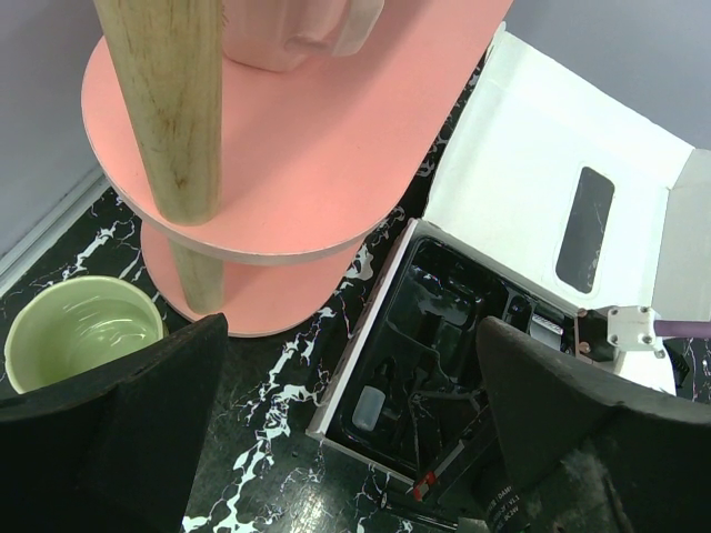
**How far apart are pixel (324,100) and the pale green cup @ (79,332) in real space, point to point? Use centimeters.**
roughly 25.3 centimeters

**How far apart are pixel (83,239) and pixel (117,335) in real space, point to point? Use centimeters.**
roughly 9.3 centimeters

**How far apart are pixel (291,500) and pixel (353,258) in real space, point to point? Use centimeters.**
roughly 22.3 centimeters

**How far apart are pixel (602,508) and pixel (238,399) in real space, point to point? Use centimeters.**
roughly 32.7 centimeters

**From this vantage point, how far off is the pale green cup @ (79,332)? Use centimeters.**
roughly 32.6 centimeters

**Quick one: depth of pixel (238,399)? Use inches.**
roughly 14.2 inches

